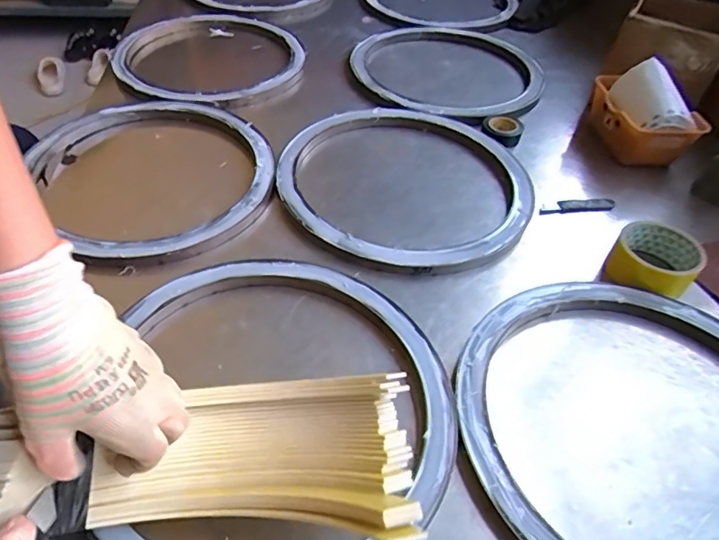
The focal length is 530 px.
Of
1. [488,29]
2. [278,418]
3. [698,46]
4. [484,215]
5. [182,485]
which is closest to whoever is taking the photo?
[182,485]

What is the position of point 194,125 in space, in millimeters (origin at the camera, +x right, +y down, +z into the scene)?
(-252, -218, 779)

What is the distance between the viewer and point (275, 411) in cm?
43.6

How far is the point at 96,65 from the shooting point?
7.255ft

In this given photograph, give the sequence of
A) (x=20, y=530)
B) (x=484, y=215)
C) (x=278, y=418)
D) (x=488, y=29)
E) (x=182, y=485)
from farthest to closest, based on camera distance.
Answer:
(x=488, y=29) → (x=484, y=215) → (x=278, y=418) → (x=182, y=485) → (x=20, y=530)

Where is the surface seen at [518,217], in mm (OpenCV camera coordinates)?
(196, -65, 682)

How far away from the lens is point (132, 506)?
1.205 feet

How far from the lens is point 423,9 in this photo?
1.19 meters

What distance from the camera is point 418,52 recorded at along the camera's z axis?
1028 mm

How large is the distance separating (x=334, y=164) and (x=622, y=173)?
0.42 meters

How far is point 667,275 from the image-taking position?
605 mm

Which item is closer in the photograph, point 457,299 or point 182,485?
point 182,485

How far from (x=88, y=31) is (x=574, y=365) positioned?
263.4 centimetres

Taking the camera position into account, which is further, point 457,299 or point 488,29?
point 488,29

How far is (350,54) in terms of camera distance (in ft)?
3.15

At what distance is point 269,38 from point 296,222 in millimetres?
521

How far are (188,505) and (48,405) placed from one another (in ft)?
0.47

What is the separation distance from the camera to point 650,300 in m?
0.61

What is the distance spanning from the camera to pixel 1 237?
0.27 metres

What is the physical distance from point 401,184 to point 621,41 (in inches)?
17.80

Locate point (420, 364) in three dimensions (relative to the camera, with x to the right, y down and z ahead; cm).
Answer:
(5.7, 9.1, 52.1)

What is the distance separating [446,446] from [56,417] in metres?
0.31

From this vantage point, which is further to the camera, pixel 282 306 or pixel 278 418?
pixel 282 306
